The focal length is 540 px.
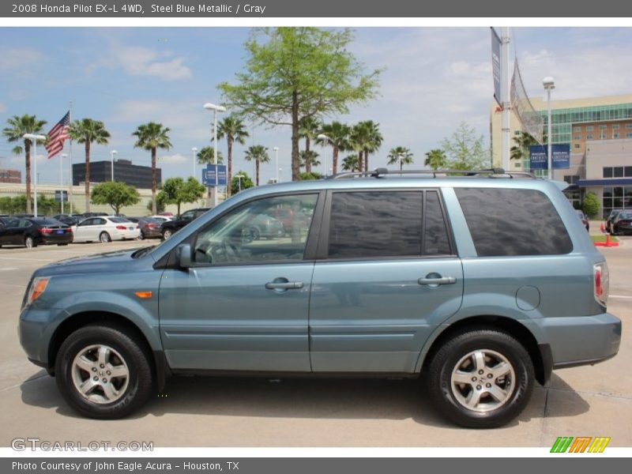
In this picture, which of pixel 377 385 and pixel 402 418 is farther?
pixel 377 385

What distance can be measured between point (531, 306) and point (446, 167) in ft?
72.2

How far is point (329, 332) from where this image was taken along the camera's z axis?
12.9 ft

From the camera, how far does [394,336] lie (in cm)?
392

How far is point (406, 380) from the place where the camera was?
5.15 meters

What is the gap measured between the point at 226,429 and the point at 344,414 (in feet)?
3.05

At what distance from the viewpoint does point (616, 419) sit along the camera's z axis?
13.7ft

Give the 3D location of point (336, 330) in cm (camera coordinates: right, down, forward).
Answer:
(15, 68, 393)

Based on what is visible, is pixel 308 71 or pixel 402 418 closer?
pixel 402 418

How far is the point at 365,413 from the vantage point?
430cm

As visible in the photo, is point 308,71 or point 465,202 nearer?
point 465,202

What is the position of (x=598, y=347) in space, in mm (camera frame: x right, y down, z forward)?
(2059, 803, 3926)

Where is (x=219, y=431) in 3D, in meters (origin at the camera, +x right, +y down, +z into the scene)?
(-0.72, 1.44, 3.98)

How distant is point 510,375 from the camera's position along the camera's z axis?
3941 mm

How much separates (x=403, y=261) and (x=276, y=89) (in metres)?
15.7

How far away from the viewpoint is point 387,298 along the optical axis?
390cm

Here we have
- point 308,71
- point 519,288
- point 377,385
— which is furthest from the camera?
point 308,71

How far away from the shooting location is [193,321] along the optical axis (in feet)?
13.3

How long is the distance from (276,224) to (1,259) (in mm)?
17443

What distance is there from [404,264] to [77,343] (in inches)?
101

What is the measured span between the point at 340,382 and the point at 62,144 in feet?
117

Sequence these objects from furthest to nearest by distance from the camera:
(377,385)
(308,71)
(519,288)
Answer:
1. (308,71)
2. (377,385)
3. (519,288)

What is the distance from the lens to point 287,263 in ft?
13.2
